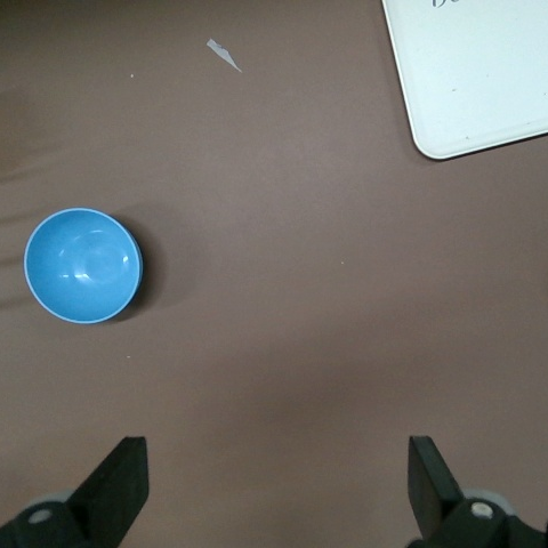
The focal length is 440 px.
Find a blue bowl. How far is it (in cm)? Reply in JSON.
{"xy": [81, 257], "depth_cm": 54.8}
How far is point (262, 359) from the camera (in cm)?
57.2
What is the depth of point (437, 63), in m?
0.537
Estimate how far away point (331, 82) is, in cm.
53.9
